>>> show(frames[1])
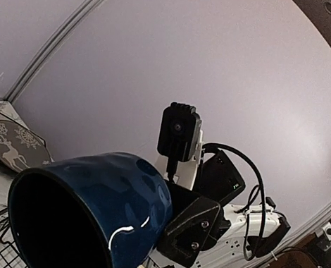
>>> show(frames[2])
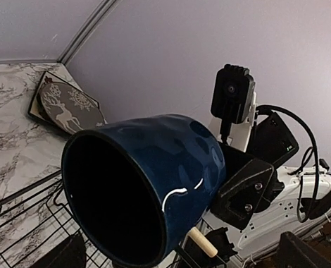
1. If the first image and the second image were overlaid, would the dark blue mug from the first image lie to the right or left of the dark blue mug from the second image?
left
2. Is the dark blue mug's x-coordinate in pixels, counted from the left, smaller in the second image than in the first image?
no
